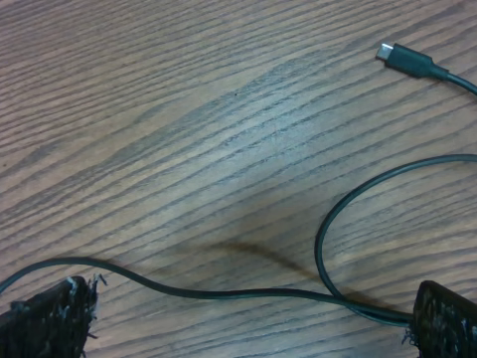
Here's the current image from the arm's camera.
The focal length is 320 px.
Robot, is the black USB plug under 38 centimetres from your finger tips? Yep
